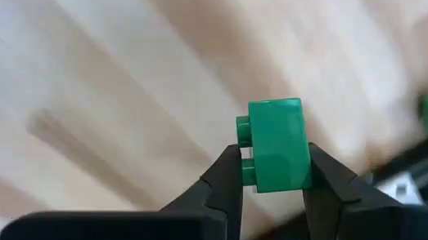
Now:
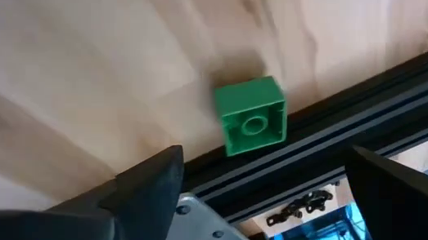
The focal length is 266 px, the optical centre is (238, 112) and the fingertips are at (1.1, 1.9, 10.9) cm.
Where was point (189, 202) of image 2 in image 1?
[407, 182]
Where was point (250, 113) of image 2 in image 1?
out of view
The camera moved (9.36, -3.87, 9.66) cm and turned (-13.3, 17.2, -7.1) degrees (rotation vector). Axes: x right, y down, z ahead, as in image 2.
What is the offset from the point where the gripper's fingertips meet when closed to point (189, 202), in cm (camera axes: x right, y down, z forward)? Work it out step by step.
Match in image 1: (407, 182)
Lens distortion: small
Without the rotation = (407, 182) rotated by (13.3, -17.2, 7.1) degrees = (302, 127)
Shift in x = 302 - 189 = 113 px
Pixels from centre = 302 - 238 = 64 px
Depth = (focal length * move right - pixels from centre * move ahead) / shift = (266 * 9.36 - 64 * 9.66) / 113 = (2489.76 - 618.24) / 113 = 1871.52 / 113 = 16.6 cm
Right of the camera = (x - centre x) * depth / focal length = (189 - 238) * 16.6 / 266 = -3.1 cm
Down from the camera = (y - centre y) * depth / focal length = (202 - 112) * 16.6 / 266 = 5.6 cm
From the fingertips = (right, down, depth) - fingertips = (-3.1, 5.6, 16.6) - (1.1, 1.9, 10.9) = (-4.2, 3.7, 5.7) cm
Would the fingertips close on that exact spot? no
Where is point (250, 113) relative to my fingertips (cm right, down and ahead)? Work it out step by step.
Match in image 1: out of view, so can't triangulate
Depth by eye: about 13.9 cm
Right of the camera = (x - centre x) * depth / focal length = (250 - 238) * 13.9 / 266 = 0.6 cm
Down from the camera = (y - centre y) * depth / focal length = (113 - 112) * 13.9 / 266 = 0.1 cm
From the fingertips = (right, down, depth) - fingertips = (0.6, 0.1, 13.9) - (1.1, 1.9, 10.9) = (-0.5, -1.8, 3.0) cm
Would the fingertips close on that exact spot? no
